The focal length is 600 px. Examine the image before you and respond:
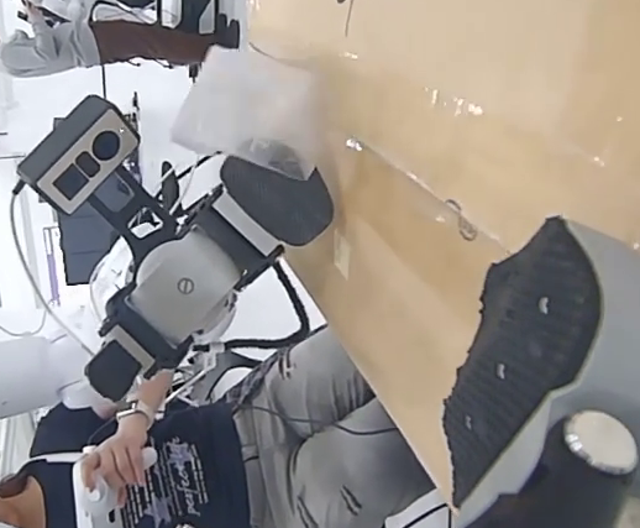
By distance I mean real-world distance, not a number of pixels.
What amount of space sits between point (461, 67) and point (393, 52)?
41 mm

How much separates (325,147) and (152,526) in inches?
37.97

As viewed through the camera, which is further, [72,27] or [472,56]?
[72,27]

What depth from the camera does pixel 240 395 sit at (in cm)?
122.2

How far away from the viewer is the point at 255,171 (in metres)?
0.285

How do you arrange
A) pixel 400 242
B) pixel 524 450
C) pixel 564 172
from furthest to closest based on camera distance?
pixel 400 242 > pixel 564 172 > pixel 524 450

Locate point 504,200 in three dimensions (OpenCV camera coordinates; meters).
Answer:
(0.050, -0.017, 0.173)

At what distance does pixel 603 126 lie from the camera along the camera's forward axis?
5.43 inches

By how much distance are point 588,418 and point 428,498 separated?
3.709 feet

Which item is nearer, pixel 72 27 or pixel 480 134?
pixel 480 134

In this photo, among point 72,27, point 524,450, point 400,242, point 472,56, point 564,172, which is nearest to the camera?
point 524,450

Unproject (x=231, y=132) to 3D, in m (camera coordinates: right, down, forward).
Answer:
(-0.045, -0.064, 0.285)

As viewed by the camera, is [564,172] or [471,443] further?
[564,172]

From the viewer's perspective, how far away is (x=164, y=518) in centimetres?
105.5

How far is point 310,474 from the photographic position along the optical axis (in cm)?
107.4

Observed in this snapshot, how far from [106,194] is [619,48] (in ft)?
0.908

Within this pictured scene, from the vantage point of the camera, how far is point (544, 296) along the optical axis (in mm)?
91

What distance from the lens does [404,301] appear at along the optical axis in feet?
0.787

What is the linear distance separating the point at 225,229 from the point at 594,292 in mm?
238

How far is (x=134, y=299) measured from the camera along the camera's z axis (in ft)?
1.003

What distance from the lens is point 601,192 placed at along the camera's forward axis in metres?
0.142

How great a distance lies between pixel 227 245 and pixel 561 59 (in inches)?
7.90

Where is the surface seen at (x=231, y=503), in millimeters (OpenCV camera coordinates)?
(-172, 451, 1126)
